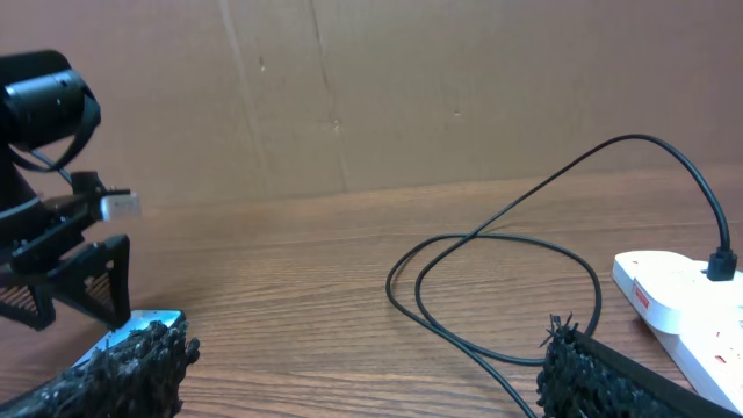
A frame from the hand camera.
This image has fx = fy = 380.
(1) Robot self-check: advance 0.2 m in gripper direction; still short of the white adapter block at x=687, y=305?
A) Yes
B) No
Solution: B
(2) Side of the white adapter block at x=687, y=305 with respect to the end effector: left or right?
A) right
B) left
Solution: A
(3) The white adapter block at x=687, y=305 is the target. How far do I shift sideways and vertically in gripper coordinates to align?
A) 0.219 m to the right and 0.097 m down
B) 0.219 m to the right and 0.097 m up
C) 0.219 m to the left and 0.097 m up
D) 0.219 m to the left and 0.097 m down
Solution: A
